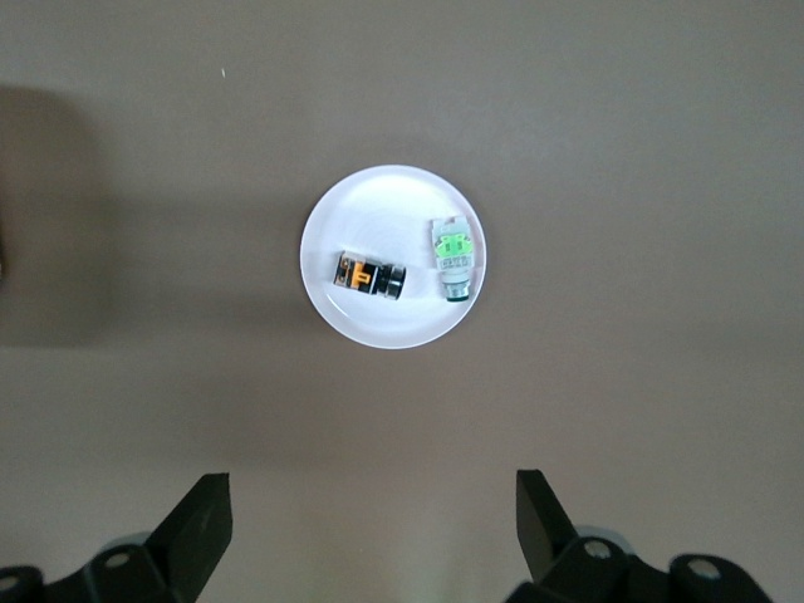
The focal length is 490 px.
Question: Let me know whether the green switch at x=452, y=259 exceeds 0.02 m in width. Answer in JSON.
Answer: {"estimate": true}

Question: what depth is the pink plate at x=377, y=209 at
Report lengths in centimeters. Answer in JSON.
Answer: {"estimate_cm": 47.7}

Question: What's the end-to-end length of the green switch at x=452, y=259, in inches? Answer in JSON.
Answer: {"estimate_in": 3.2}

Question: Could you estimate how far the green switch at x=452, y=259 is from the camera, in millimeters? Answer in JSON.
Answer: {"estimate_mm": 469}

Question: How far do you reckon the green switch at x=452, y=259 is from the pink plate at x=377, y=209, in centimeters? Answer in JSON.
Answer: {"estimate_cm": 8.9}

